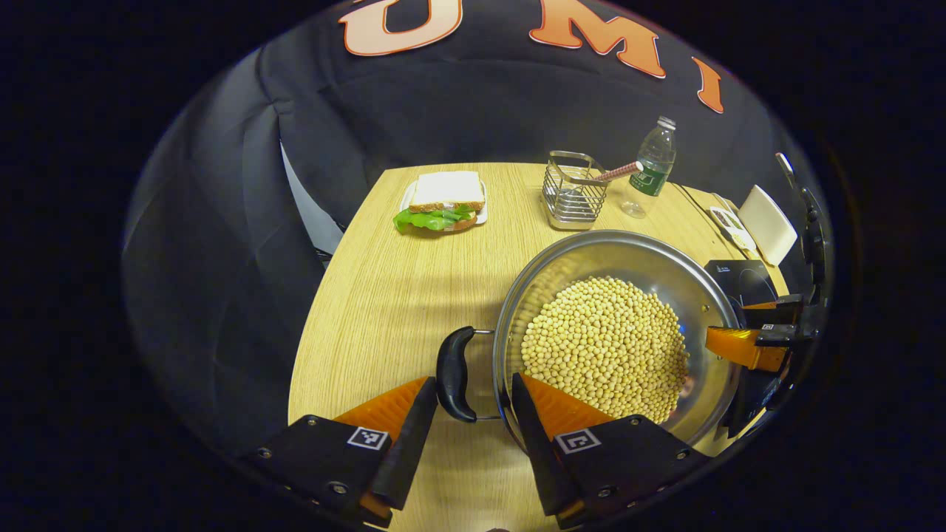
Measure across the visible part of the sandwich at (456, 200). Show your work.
True size ~ 10.1 cm
Endpoints: (409, 202), (485, 200)
Size in pixels = sqrt((485 - 409)**2 + (202 - 200)**2) = 76 px
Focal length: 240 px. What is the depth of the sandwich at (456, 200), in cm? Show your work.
Distance = focal length * true size / size in pixels = 240 * 10.1 / 76 = 31.9 cm
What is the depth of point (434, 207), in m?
0.301
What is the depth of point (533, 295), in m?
0.211
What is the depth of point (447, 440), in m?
0.157
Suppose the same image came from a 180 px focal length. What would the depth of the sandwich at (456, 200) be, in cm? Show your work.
Distance = focal length * true size / size in pixels = 180 * 10.1 / 76 = 23.9 cm
